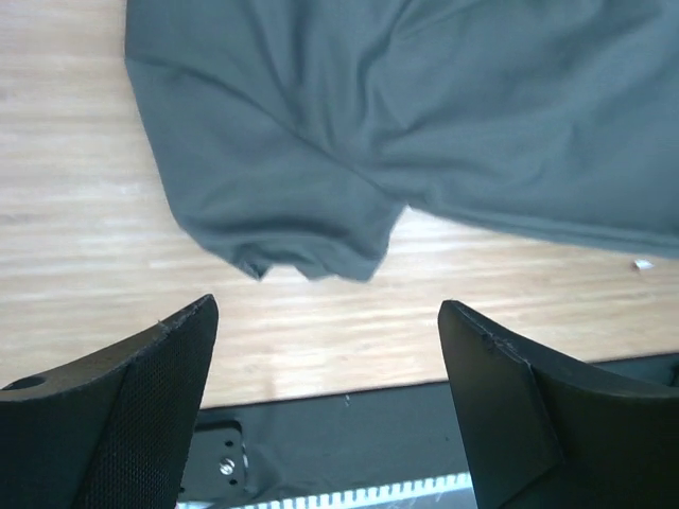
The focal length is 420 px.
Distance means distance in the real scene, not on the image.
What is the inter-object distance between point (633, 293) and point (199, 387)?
14.76 inches

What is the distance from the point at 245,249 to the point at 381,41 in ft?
0.51

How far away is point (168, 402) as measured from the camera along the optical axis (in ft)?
0.34

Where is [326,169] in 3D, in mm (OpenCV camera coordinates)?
(-9, -56, 268)

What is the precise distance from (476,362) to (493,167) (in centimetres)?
21.1

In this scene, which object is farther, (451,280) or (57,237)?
(451,280)

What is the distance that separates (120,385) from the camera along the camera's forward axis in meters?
0.08

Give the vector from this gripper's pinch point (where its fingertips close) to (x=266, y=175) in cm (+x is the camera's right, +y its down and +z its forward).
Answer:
(-4.3, -6.9, 11.3)

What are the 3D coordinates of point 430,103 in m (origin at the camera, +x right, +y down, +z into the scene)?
(0.057, -0.098, 0.266)

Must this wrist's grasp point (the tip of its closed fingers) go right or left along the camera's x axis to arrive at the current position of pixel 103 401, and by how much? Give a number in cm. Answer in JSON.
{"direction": "left", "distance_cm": 4.0}

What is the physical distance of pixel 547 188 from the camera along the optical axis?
0.30 meters

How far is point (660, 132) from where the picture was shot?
0.31 m

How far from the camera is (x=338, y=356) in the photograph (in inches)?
12.66

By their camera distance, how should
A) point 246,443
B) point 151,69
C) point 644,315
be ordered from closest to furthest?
point 151,69, point 246,443, point 644,315

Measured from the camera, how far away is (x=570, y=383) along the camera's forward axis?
0.07 meters

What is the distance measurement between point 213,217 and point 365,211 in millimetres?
99

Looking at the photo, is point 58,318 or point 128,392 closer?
point 128,392

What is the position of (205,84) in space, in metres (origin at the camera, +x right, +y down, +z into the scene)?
(-0.077, -0.099, 0.237)

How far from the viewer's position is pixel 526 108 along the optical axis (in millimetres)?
279

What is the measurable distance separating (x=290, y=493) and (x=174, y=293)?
0.21 meters

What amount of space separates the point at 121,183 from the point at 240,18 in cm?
11.8

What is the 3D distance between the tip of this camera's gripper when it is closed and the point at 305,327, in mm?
162

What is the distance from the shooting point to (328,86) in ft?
0.82

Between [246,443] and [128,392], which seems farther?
[246,443]

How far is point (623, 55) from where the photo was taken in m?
0.28

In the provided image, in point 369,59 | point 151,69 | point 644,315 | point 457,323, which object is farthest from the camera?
point 644,315

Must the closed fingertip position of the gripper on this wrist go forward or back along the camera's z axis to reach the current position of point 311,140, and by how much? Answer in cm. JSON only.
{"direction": "forward", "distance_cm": 11.0}
